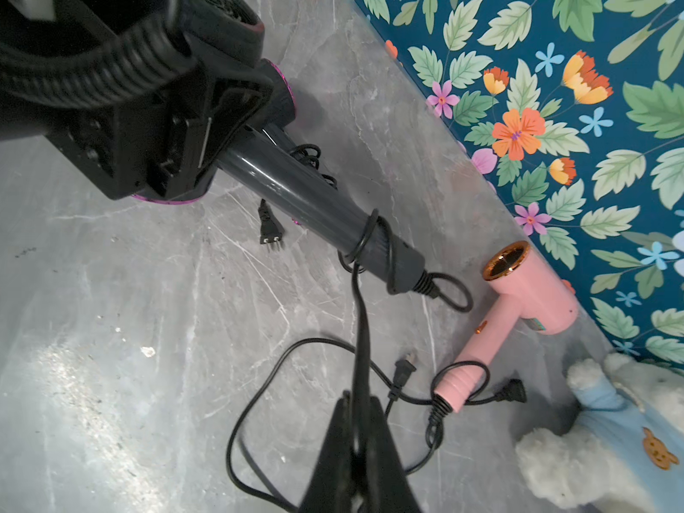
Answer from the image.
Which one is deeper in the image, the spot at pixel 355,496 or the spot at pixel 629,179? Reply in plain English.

The spot at pixel 629,179, by depth.

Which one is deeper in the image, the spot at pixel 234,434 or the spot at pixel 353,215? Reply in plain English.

The spot at pixel 234,434, by depth.

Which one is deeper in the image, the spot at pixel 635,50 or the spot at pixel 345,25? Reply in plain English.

The spot at pixel 345,25, by depth.

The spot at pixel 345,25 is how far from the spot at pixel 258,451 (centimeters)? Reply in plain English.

Straight line: 61 cm.

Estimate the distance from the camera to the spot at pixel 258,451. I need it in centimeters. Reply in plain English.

31 cm.

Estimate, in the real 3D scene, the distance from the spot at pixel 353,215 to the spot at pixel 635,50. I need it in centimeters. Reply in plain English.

Roughly 34 cm in a straight line.

